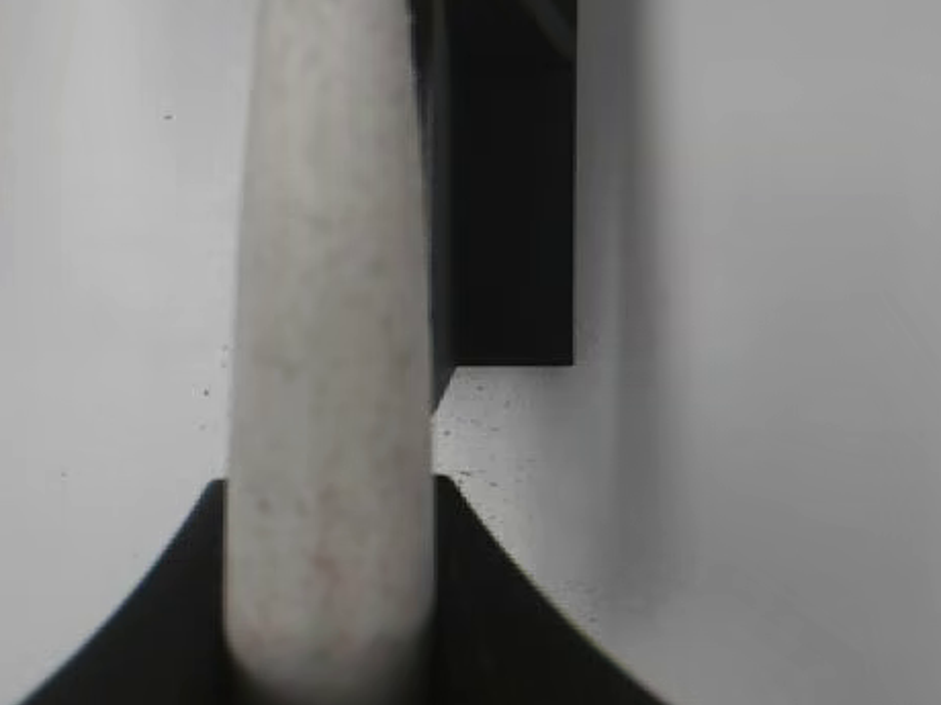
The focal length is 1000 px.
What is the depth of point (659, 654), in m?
0.263
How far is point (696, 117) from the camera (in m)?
0.254
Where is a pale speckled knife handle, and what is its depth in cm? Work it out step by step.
Position in the image: (328, 511)
Opposite edges: (236, 358), (428, 358)
Apparent size = 428 - 236 = 192 px
Actual size ≈ 1.7 cm
Depth = focal length · actual size / apparent size = 1000 · 1.7 / 192 = 8.9 cm
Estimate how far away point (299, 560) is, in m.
0.084
